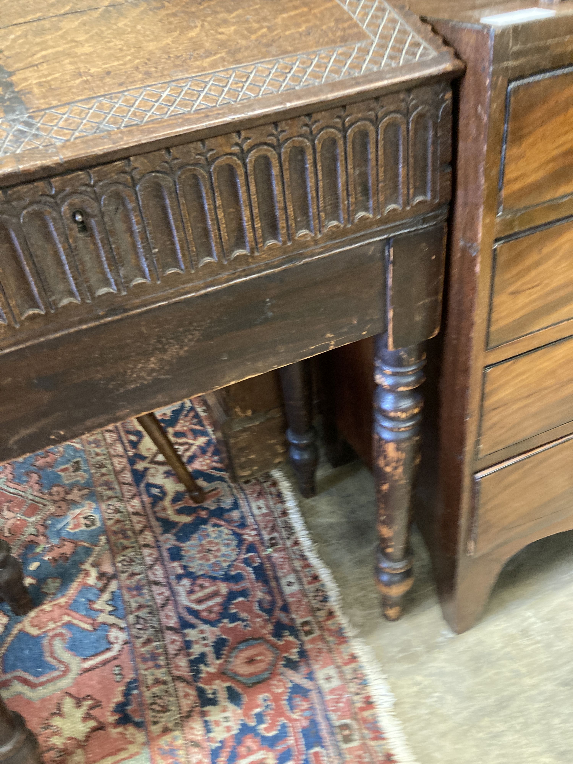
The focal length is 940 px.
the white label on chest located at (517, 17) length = 8.5 cm
